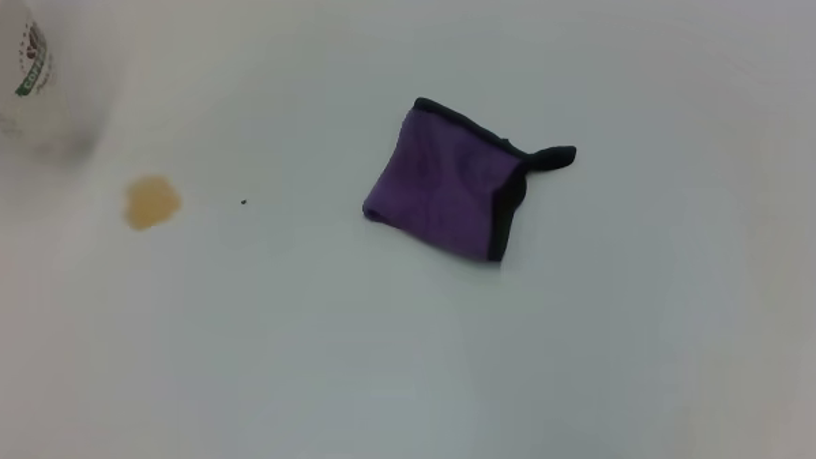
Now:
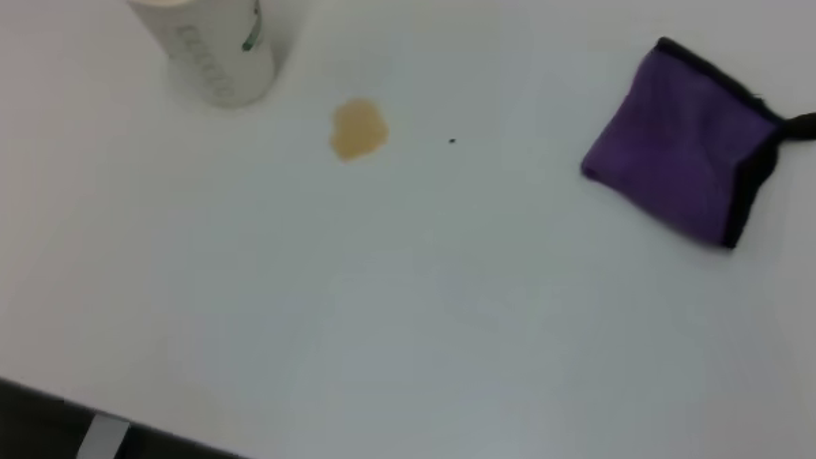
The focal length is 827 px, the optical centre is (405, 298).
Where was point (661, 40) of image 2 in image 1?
[419, 100]
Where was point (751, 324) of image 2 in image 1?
[526, 323]
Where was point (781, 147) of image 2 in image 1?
[528, 178]
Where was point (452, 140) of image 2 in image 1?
[244, 202]
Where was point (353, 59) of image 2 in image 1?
[141, 141]
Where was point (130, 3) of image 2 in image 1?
out of view
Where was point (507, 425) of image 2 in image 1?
[324, 445]
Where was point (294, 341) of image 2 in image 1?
[105, 401]
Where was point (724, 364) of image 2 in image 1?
[508, 359]
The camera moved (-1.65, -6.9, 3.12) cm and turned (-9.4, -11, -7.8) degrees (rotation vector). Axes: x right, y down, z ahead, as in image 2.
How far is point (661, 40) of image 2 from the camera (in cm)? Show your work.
Same point in image 1: (419, 100)
Lens distortion: small
Corrected for the turn = (419, 100) rotated by (9.4, 11, 7.8) degrees = (625, -43)
Parallax in y = -43 - 40 = -83 px
Pixels from centre = -43 - 298 = -341 px
Depth = (focal length * move down - pixels from centre * move ahead) / parallax = (827 * (-6.9) - (-341) * 3.12) / (-83) = (-5706.3 - (-1063.92)) / (-83) = -4642.38 / (-83) = 55.9 cm
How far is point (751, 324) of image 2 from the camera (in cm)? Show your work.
Same point in image 1: (526, 323)
Lens distortion: small
Corrected for the turn = (526, 323) rotated by (9.4, 11, 7.8) degrees = (701, 213)
Parallax in y = 213 - 324 = -111 px
Pixels from centre = 213 - 298 = -85 px
Depth = (focal length * move down - pixels from centre * move ahead) / parallax = (827 * (-6.9) - (-85) * 3.12) / (-111) = (-5706.3 - (-265.2)) / (-111) = -5441.1 / (-111) = 49.0 cm
